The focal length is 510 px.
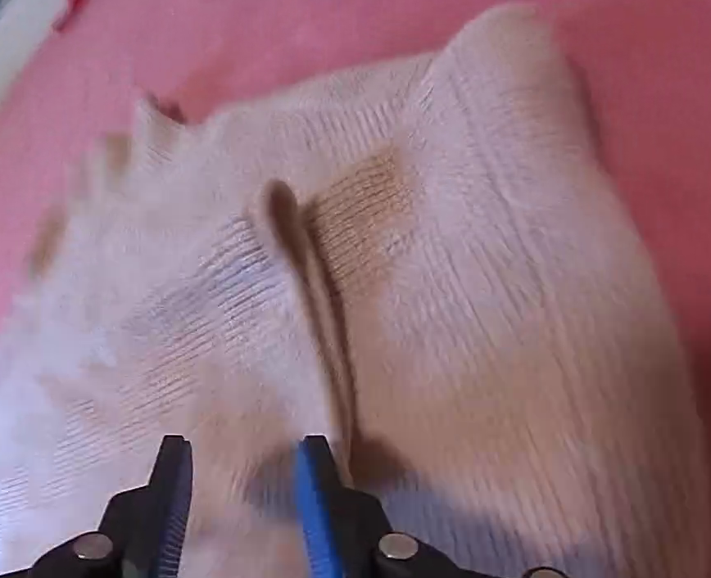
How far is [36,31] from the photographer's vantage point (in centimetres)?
133.2

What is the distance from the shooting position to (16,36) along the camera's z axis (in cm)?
131.6

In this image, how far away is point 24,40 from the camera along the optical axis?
1.338 meters

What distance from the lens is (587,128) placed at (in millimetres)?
102

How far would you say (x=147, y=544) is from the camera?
69 mm
